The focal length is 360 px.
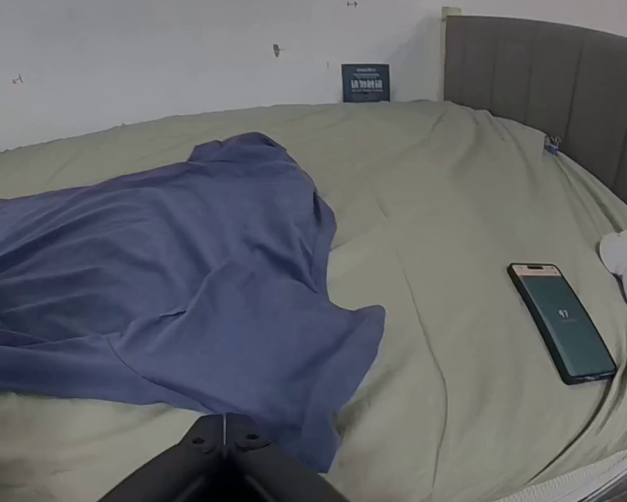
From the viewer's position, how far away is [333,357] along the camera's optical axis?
274 millimetres

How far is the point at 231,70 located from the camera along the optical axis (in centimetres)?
112.0

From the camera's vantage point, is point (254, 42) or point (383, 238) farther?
point (254, 42)

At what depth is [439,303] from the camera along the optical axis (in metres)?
0.353

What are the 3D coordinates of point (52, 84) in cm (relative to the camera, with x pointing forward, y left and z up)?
(98.5, 91.8, 64.5)

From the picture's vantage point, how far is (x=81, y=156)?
30.34 inches

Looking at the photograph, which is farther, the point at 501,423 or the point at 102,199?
the point at 102,199

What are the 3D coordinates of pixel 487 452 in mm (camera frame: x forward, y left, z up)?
(228, -140, -145)

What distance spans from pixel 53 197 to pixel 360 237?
1.819ft

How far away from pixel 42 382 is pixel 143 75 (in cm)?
116.1

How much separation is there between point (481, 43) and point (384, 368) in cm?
100.7

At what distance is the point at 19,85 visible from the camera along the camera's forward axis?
0.948 meters

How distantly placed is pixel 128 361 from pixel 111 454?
8.0cm

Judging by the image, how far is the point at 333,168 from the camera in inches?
24.00

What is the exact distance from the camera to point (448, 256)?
1.364ft

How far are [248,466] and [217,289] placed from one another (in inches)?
10.27

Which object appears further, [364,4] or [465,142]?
[364,4]

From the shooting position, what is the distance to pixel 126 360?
25.7 cm

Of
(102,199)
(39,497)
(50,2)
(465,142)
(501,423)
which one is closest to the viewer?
(39,497)

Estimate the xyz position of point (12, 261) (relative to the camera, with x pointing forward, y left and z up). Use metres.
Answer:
(0.374, 0.410, -0.011)

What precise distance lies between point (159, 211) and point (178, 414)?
32.7cm

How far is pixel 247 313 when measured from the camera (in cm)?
30.6

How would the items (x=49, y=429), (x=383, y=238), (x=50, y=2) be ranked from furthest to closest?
(x=50, y=2) → (x=383, y=238) → (x=49, y=429)
